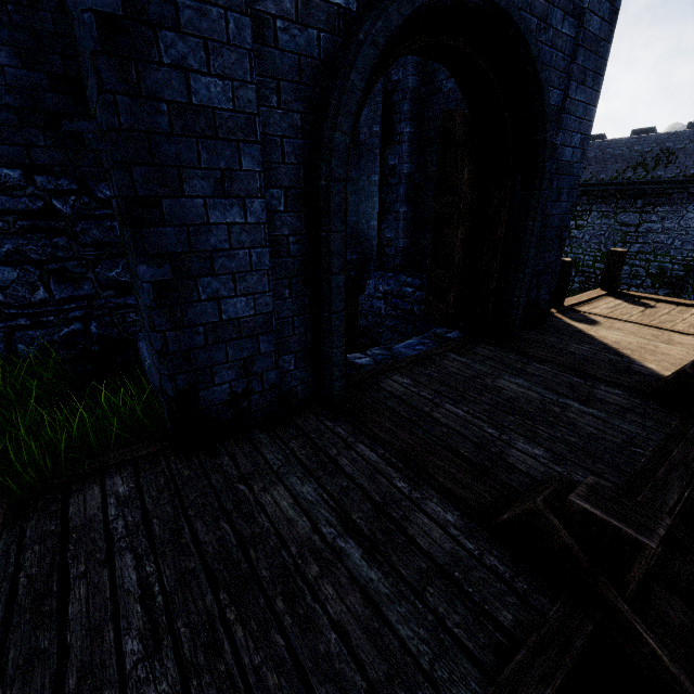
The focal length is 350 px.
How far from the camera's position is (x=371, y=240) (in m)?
13.0

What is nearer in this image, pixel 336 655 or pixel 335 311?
pixel 336 655

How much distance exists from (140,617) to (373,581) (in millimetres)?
1252

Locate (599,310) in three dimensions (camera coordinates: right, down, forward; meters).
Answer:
(5.54, -0.80, 7.62)

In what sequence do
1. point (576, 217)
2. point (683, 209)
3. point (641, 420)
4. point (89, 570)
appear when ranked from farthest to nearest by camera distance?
point (576, 217) > point (683, 209) > point (641, 420) > point (89, 570)

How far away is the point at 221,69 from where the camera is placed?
232cm

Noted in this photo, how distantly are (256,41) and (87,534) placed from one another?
3536mm

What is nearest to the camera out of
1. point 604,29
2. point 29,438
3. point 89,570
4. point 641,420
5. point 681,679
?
point 681,679

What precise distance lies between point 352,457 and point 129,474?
181 cm

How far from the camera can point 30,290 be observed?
13.8 feet

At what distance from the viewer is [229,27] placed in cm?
227

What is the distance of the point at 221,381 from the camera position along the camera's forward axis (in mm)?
3010

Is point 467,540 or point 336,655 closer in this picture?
point 336,655

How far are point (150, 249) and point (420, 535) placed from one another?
2.65 m

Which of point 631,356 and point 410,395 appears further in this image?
point 631,356

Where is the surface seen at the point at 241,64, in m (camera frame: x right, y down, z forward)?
(-0.72, -1.93, 2.38)

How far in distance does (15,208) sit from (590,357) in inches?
295

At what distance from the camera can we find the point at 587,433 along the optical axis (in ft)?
10.8

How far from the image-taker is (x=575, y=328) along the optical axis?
20.2ft

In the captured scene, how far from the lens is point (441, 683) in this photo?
1573 millimetres

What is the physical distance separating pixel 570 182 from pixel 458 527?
5.59 meters

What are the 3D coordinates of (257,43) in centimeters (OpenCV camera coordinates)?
(-63, -213, 244)

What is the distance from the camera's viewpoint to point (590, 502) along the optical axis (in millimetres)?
1833
